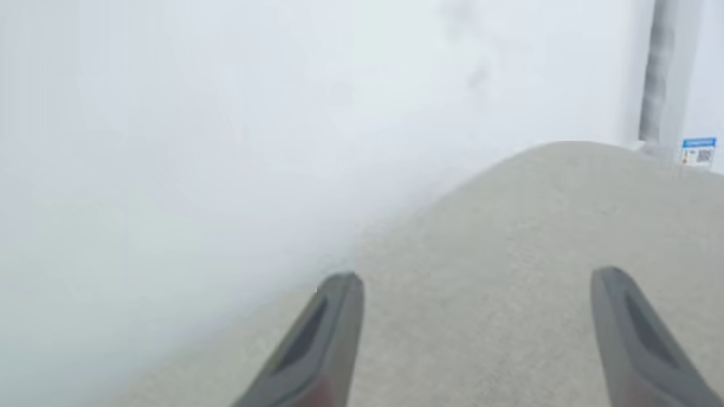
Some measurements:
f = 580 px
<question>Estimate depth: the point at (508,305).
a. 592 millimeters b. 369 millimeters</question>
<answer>b</answer>
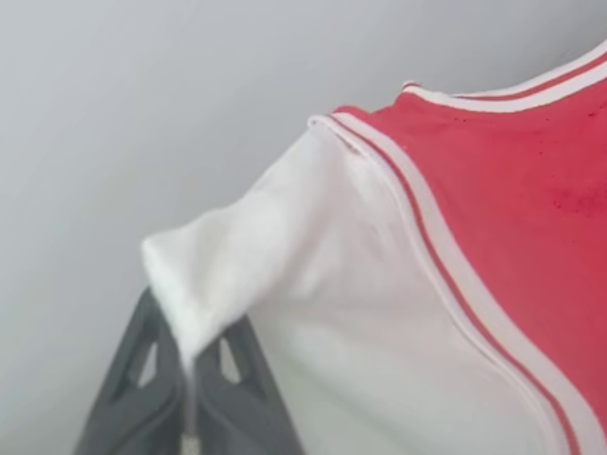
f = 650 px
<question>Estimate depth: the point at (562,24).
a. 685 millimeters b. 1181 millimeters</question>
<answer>a</answer>
